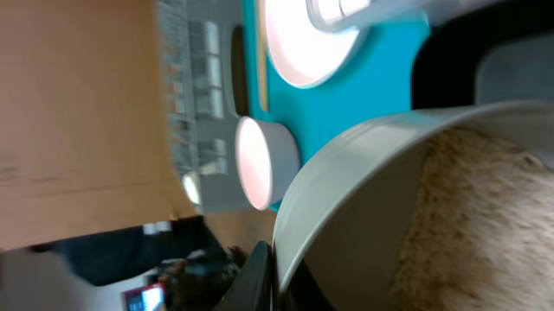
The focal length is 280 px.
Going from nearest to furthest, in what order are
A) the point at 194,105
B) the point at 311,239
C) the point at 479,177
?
the point at 311,239 < the point at 479,177 < the point at 194,105

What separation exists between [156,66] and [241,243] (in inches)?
26.21

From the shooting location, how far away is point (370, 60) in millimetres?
235

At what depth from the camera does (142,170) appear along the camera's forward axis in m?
0.96

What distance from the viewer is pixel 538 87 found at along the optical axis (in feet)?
0.44

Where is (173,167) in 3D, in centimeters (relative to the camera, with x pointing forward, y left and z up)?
(100.0, 36.0, -4.6)

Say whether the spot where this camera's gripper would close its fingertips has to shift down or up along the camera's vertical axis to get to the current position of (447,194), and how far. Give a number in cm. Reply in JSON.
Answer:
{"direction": "up", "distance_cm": 1.8}

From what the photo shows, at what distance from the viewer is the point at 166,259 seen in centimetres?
172.4

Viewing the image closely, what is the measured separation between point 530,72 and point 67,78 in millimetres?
1057

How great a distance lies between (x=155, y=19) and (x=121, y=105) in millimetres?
307

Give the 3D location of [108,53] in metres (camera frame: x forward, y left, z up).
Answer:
(0.883, 0.526, 0.318)

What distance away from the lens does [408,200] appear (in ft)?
0.40

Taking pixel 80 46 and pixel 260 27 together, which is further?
pixel 80 46

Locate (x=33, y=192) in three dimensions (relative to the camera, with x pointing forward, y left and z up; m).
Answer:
(0.848, 0.736, -0.116)

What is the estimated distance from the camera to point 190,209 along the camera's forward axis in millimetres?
1041

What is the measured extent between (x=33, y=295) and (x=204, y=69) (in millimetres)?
3089

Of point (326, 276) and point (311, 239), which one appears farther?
point (326, 276)

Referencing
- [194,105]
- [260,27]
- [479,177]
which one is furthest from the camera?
[194,105]

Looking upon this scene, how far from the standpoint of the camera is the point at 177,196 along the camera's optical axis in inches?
40.07

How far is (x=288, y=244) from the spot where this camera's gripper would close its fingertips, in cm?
2.6

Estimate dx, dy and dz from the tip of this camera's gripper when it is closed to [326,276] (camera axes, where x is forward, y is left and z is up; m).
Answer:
(0.027, -0.023, -0.019)

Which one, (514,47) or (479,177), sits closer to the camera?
(479,177)

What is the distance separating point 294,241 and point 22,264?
3256mm

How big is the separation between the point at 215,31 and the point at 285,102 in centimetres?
18.2

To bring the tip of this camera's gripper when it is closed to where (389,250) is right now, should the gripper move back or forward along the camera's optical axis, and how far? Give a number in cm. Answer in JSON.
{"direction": "forward", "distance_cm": 3.1}

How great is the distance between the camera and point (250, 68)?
43.8cm

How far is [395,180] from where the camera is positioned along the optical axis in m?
0.12
